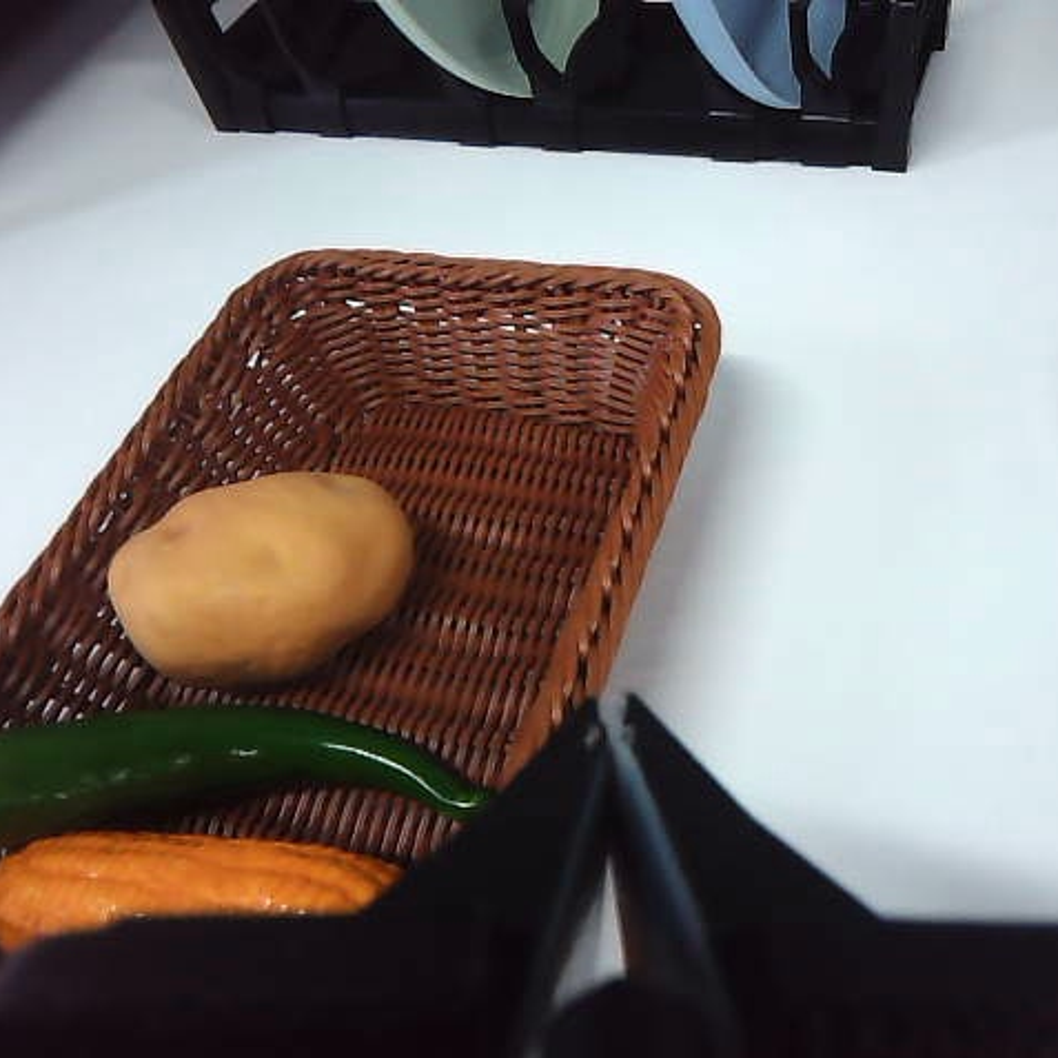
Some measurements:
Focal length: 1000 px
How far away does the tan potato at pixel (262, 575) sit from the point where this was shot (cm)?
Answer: Approximately 29.7 cm.
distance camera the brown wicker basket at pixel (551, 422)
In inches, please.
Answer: Looks like 15.6 in.
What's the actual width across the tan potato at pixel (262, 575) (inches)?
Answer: 2.5 in wide.
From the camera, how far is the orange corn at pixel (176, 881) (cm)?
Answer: It's 25.0 cm away.
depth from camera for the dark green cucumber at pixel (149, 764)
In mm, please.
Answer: It's about 282 mm away.
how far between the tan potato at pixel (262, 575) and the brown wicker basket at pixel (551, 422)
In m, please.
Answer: It's about 0.139 m.
